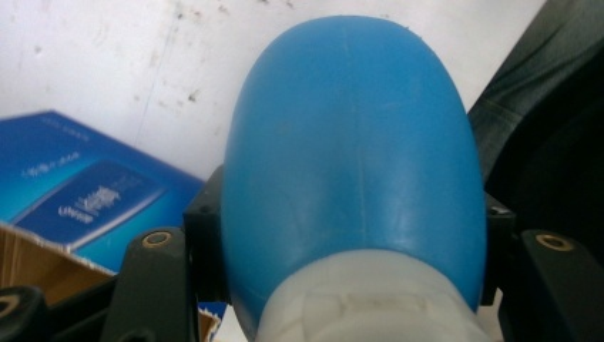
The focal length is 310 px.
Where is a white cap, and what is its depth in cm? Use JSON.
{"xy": [368, 295], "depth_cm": 5.1}
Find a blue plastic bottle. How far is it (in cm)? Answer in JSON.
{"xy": [353, 173], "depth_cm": 6.6}
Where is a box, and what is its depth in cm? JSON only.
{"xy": [91, 193], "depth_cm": 24.5}
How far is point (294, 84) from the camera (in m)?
0.075
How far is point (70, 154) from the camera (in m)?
0.273
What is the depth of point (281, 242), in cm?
6.5
